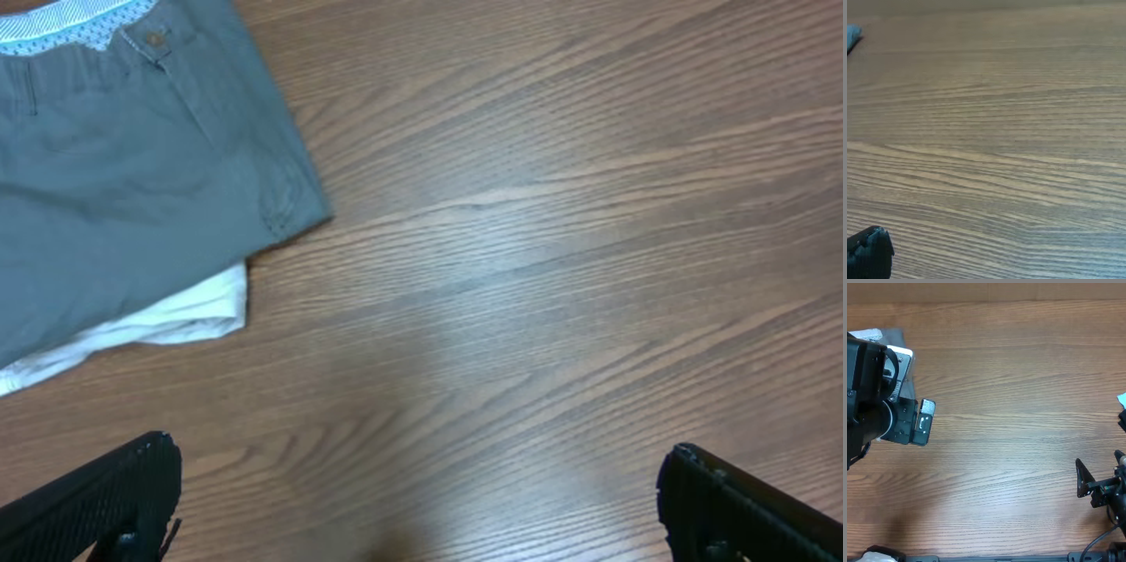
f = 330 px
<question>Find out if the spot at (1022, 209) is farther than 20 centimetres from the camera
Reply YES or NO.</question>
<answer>YES</answer>
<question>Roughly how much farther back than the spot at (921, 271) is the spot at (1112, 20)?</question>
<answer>approx. 22.2 centimetres</answer>
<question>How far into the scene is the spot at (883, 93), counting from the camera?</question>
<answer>approx. 49.3 centimetres</answer>
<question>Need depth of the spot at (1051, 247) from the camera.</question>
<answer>approx. 25.3 centimetres</answer>
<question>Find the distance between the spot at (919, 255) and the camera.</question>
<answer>approx. 28.4 centimetres</answer>
